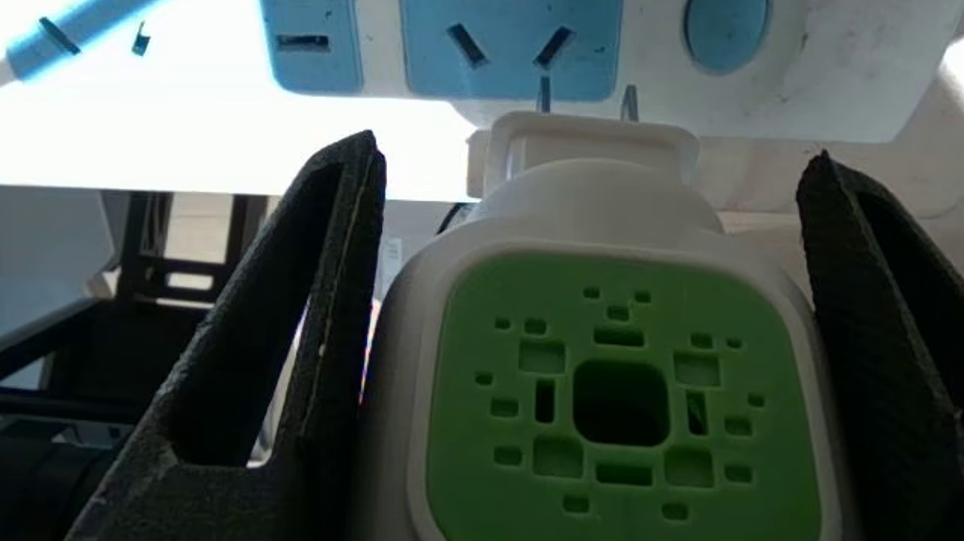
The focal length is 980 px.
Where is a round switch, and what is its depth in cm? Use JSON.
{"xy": [727, 12], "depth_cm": 15.1}
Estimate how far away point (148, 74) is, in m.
0.164
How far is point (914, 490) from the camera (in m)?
0.079
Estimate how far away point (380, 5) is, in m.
0.152
